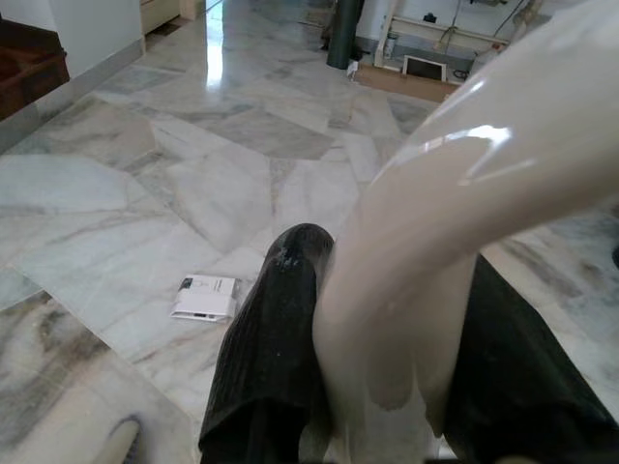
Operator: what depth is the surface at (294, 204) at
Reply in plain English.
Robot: The camera is 1.202 m from the surface at (294, 204).
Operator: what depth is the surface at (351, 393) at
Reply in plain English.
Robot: The camera is 0.061 m from the surface at (351, 393).
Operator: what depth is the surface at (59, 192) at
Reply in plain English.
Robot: The camera is 1.080 m from the surface at (59, 192).
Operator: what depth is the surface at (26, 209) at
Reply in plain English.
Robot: The camera is 1.016 m from the surface at (26, 209).
